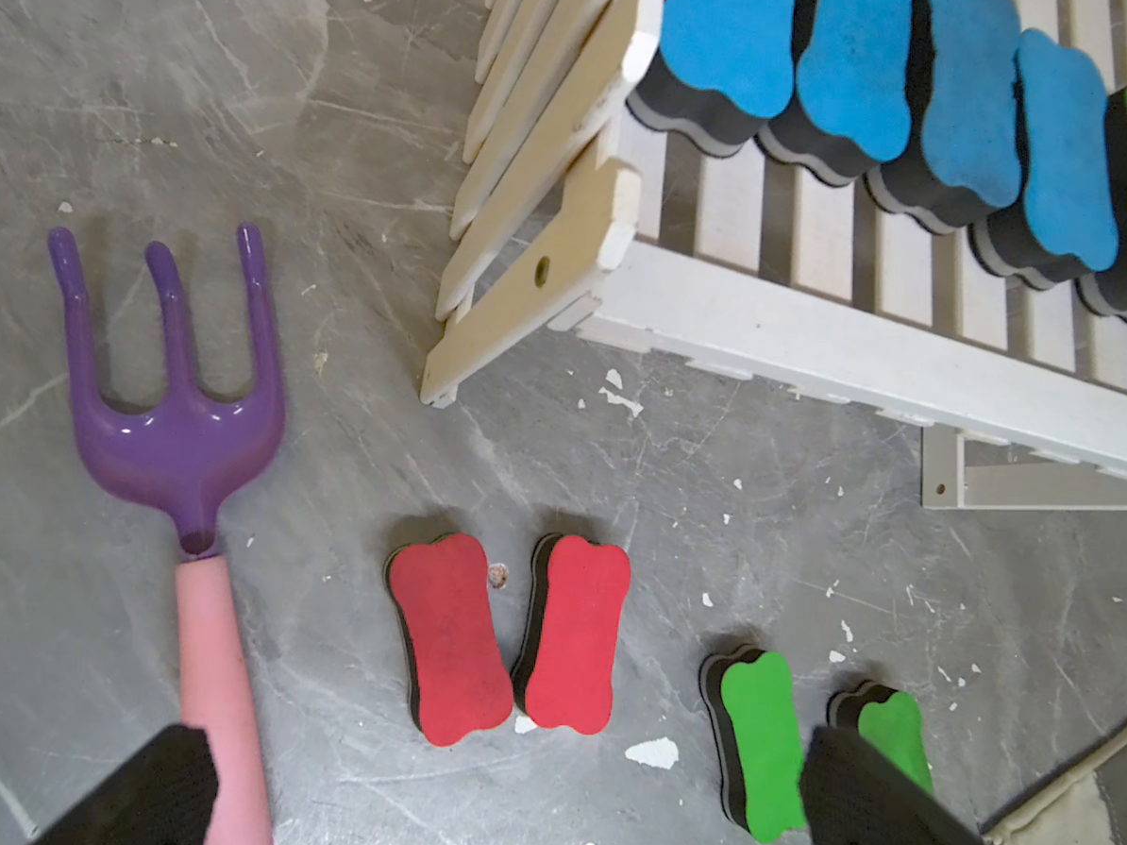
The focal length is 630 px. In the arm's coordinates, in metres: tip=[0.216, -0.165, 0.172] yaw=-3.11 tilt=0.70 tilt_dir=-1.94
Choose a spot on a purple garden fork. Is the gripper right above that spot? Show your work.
Purple garden fork: at (176, 456)
Going straight down, the gripper lands at: (364, 611)
Error right in the image ≈ -0.072 m
Error up in the image ≈ 0.055 m
Image right, in the arm's axes = (cos(yaw), sin(yaw)) = (cos(-3.11), sin(-3.11)) = (-1.000, -0.032)
Image up, in the arm's axes = (-sin(yaw), cos(yaw)) = (0.032, -1.000)
Move = error right × image right + error up × image up = -0.072 × (-1.000, -0.032) + 0.055 × (0.032, -1.000) = (0.074, -0.053) m
New position = tip + move = (0.216, -0.165) + (0.074, -0.053) = (0.290, -0.218) m
Length of the move = √(0.074² + (-0.053)²) = 0.091 m
Lined up (within 0.02 m)? 0.091 ≥ 0.02, so no
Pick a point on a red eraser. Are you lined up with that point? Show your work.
Red eraser: at (433, 574)
Going straight down, the gripper lands at: (364, 611)
Error right in the image ≈ 0.023 m
Error up in the image ≈ 0.014 m
Image right, in the arm's axes = (cos(yaw), sin(yaw)) = (cos(-3.11), sin(-3.11)) = (-1.000, -0.032)
Image up, in the arm's axes = (-sin(yaw), cos(yaw)) = (0.032, -1.000)
Move = error right × image right + error up × image up = 0.023 × (-1.000, -0.032) + 0.014 × (0.032, -1.000) = (-0.023, -0.015) m
New position = tip + move = (0.216, -0.165) + (-0.023, -0.015) = (0.193, -0.180) m
Length of the move = √((-0.023)² + (-0.015)²) = 0.027 m
Lined up (within 0.02 m)? 0.027 ≥ 0.02, so no
